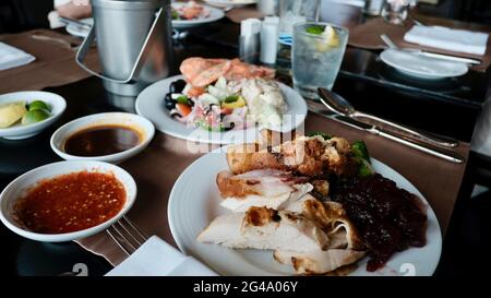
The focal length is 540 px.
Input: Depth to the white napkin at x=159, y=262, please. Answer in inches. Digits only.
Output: 16.4
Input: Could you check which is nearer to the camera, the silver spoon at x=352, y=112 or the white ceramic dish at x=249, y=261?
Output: white ceramic dish
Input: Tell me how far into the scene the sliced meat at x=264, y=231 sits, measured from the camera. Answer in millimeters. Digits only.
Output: 453
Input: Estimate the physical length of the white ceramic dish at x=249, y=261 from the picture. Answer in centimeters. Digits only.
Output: 23.6
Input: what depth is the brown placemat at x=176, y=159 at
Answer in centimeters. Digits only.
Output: 59.0
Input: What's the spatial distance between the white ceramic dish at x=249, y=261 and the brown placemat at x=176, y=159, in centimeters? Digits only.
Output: 17.8
